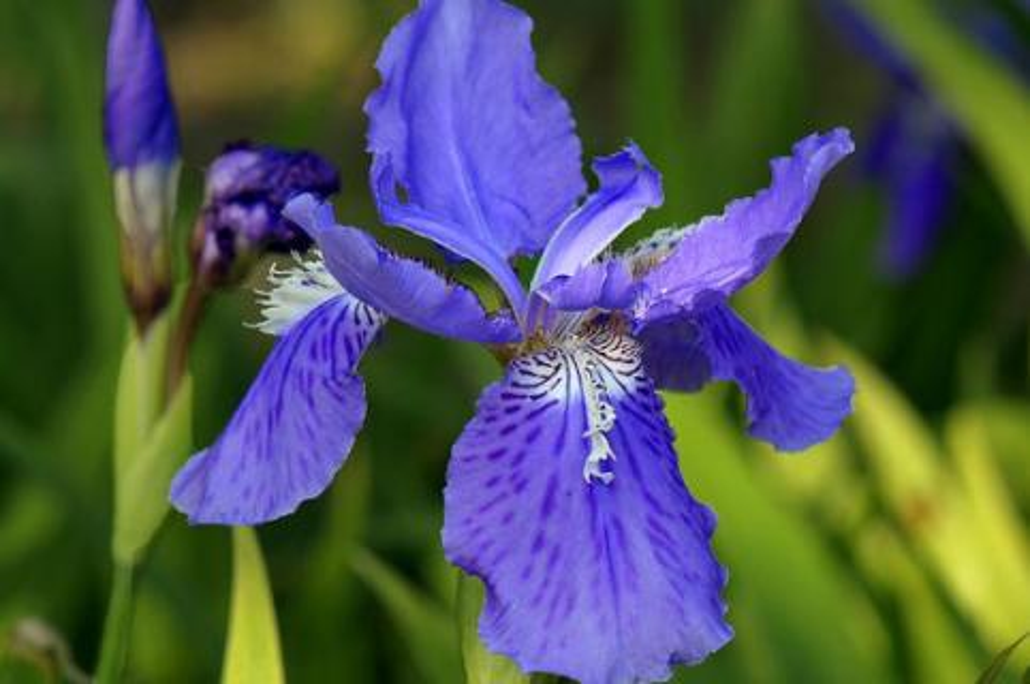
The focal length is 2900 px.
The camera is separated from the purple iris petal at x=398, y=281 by 16 inches.
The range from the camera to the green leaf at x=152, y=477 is 18 inches.
